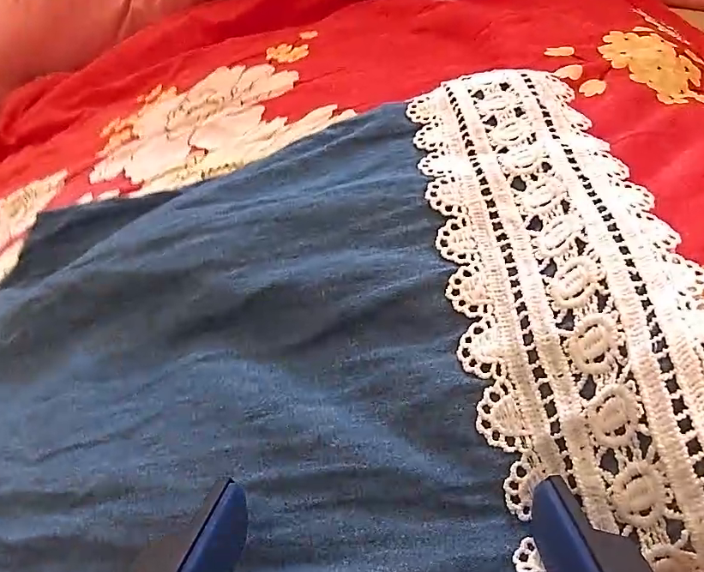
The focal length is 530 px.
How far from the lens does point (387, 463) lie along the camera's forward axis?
11.8cm

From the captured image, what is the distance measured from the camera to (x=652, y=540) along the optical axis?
0.087m

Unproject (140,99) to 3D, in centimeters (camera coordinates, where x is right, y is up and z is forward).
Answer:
(-22.4, 20.2, 50.3)

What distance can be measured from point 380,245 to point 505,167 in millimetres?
52

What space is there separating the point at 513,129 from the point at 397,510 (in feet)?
0.466

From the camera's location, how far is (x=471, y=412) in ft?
0.400

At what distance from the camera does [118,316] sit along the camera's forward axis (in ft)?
0.598

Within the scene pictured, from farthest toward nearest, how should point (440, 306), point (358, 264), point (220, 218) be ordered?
1. point (220, 218)
2. point (358, 264)
3. point (440, 306)

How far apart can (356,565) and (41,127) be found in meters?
0.664

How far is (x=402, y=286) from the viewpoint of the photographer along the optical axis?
0.511 feet

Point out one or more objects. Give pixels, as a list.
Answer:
- white lace hem (600, 326)

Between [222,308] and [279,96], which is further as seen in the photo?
[279,96]

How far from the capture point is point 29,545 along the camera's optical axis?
13.1 centimetres

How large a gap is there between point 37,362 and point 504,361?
0.590 ft

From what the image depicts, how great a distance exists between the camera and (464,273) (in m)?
0.150

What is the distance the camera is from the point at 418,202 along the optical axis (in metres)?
0.175

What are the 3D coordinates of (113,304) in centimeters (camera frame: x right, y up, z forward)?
(-9.1, -0.5, 18.7)

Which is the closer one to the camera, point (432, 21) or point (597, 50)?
point (597, 50)
